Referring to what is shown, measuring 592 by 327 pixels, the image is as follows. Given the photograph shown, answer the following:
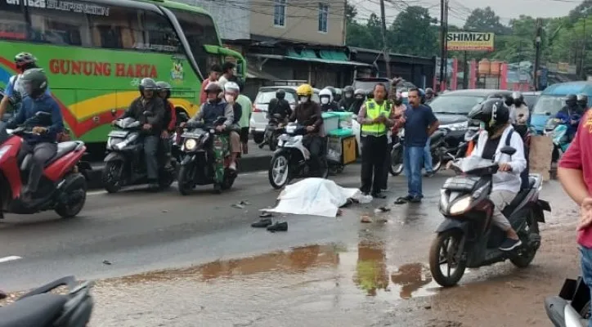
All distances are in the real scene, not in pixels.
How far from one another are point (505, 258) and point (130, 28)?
35.6 ft

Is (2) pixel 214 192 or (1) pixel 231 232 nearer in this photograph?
(1) pixel 231 232

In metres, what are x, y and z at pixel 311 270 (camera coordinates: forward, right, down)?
(7.09, 0.14, 0.98)

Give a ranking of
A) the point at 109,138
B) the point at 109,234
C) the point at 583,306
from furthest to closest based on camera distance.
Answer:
the point at 109,138, the point at 109,234, the point at 583,306

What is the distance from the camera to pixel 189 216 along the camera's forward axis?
9.83 meters

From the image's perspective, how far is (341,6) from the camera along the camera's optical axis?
47.1 m

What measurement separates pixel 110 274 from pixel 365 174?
569cm

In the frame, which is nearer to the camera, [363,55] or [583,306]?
[583,306]

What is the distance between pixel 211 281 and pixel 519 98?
10386mm

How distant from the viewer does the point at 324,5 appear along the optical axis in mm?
45094

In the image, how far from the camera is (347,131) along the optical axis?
14.3 meters

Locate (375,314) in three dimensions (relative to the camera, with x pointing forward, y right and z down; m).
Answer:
(5.73, 0.59, 1.12)

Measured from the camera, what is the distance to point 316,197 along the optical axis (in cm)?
1050

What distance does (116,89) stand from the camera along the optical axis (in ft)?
51.3

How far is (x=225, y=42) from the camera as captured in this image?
3253 centimetres

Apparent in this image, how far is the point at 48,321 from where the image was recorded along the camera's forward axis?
2.68 m

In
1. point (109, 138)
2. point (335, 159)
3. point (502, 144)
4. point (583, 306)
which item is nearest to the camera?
point (583, 306)

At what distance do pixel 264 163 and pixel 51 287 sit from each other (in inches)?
541

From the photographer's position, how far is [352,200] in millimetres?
11141

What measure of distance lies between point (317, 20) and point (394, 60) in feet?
16.6

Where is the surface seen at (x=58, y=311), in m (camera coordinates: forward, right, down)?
(2.74, -0.85, 0.53)

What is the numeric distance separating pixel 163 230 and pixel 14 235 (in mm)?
1600

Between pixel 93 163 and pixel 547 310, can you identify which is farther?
pixel 93 163
